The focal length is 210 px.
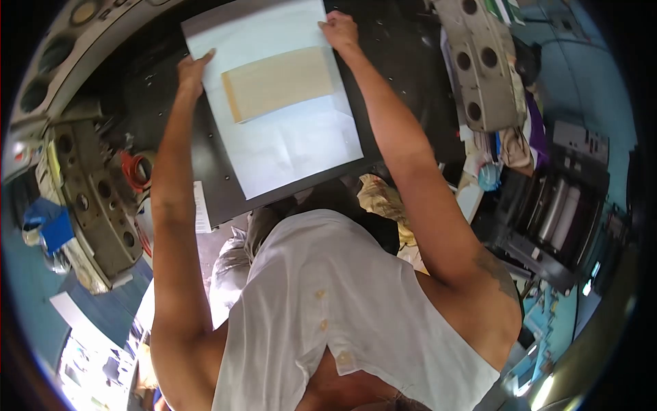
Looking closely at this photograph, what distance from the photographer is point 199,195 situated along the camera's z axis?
0.490 metres

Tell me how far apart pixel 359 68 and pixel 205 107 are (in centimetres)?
36.0

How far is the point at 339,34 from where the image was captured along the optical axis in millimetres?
315

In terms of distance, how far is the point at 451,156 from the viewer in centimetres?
102.8

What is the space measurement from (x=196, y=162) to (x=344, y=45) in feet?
1.429

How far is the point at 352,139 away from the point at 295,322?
43.8 cm

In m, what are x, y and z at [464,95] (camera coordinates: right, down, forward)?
(0.385, -0.278, 0.415)

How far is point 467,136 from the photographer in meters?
0.589

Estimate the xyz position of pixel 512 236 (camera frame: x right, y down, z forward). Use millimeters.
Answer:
(1509, 298, 1121)

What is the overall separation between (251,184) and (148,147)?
0.310 meters

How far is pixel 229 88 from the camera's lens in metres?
0.353

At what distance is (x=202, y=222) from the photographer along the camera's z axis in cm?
51.3

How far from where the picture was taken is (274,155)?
489mm

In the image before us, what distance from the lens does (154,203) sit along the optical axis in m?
0.249

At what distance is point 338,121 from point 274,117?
0.510ft

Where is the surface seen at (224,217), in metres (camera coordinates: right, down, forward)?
(-0.266, 0.050, 0.535)

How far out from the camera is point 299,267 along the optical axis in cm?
27.3
